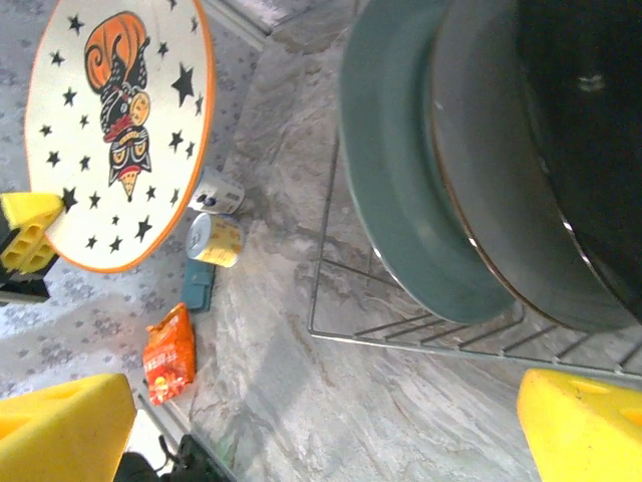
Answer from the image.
> Against the grey-green plate @ (502, 200), is the teal plate @ (400, 181) positioned right or left in this shot?
left
> Which sideways direction should the gripper take to line up with the black plate @ (582, 131)?
right
> Which way in the image should the gripper move, vertically, to back off from the grey-green plate @ (502, 200)? Reply with up or down.
down
